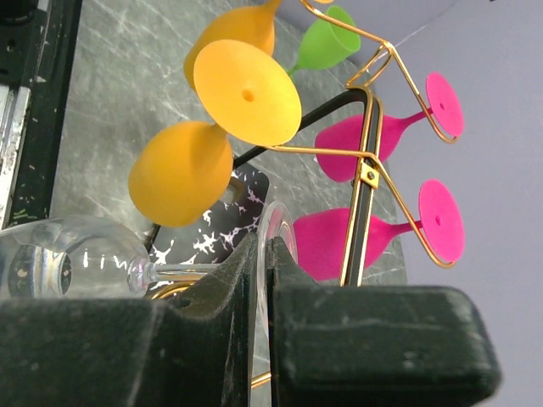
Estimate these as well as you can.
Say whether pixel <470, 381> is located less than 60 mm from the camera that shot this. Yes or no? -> Yes.
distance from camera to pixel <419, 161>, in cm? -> Approximately 79 cm.
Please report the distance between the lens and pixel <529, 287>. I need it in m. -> Approximately 0.59 m.
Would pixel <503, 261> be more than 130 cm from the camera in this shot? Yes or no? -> No.
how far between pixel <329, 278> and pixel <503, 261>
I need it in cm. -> Approximately 44 cm.
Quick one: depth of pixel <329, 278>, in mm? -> Approximately 383 mm.
